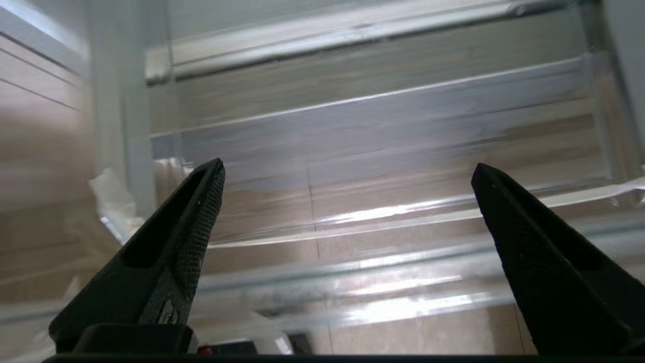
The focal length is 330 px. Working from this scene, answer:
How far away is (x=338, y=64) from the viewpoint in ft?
1.19

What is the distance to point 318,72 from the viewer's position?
36.5 cm

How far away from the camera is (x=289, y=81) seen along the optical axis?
0.37 m

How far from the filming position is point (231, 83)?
0.37 metres

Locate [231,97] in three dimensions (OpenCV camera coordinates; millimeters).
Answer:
(-103, -97, 371)

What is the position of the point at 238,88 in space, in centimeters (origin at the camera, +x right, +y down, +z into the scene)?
(-9.6, -10.6, 37.1)

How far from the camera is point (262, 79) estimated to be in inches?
14.54

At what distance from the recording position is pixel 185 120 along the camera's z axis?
374 mm

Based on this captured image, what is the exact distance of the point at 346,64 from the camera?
36.2 cm

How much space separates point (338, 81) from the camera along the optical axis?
1.185 feet

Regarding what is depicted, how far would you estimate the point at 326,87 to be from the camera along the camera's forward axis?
0.36 m
